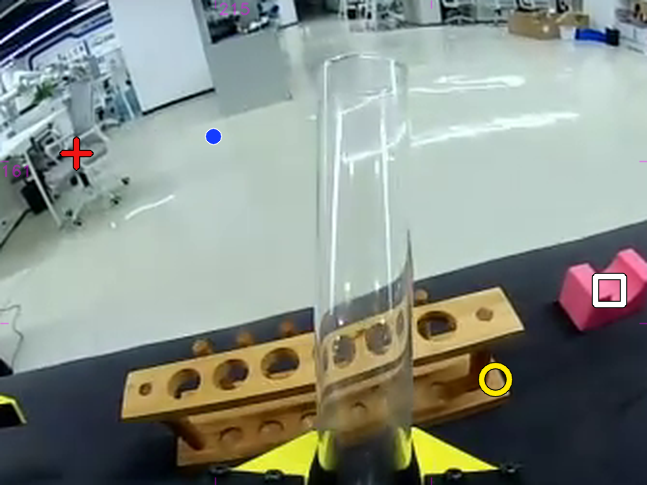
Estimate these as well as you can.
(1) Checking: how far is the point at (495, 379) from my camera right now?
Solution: I'd estimate 0.25 m.
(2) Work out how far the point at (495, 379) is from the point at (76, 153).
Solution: About 3.16 m apart.
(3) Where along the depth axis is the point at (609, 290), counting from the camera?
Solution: 0.26 m from the camera.
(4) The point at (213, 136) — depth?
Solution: Looks like 3.29 m.
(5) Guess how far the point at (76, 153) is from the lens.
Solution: Around 2.60 m.
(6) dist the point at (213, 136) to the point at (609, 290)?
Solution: 3.38 m
